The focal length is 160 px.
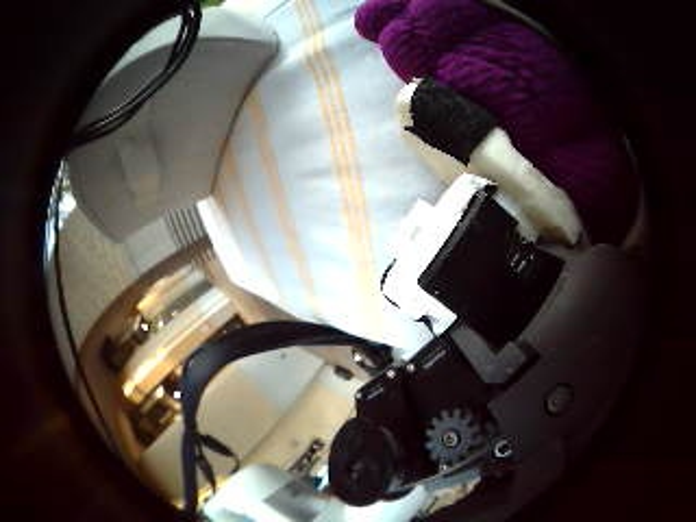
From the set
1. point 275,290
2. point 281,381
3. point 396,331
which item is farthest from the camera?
point 281,381

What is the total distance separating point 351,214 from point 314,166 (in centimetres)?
3.7

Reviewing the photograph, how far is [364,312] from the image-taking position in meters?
0.134

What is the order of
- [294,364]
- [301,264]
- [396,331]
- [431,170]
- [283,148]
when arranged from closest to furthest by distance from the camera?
[431,170] < [283,148] < [396,331] < [301,264] < [294,364]

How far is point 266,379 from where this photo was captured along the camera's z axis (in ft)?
8.653

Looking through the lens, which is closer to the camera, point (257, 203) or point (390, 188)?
point (390, 188)

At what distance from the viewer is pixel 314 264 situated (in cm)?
13.6

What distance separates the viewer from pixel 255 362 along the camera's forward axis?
10.010ft

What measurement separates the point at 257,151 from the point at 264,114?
30 millimetres

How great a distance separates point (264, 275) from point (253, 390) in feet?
12.713

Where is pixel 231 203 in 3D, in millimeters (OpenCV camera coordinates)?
(-135, -63, 165)

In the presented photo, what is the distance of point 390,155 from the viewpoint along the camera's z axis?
6.8 centimetres

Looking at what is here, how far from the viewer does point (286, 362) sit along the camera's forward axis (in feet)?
9.717

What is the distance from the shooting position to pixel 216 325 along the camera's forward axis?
4362mm

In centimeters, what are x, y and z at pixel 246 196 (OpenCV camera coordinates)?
(-9.7, -5.9, 14.2)

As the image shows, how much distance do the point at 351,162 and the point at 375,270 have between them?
66mm

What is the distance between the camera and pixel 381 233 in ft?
0.297

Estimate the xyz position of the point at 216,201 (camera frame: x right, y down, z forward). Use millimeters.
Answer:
(-183, -78, 188)

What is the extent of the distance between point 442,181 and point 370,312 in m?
0.105

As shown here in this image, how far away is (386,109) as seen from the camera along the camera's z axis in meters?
0.057

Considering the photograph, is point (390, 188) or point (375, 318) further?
point (375, 318)

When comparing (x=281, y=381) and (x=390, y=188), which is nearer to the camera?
(x=390, y=188)

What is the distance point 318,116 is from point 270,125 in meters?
0.043
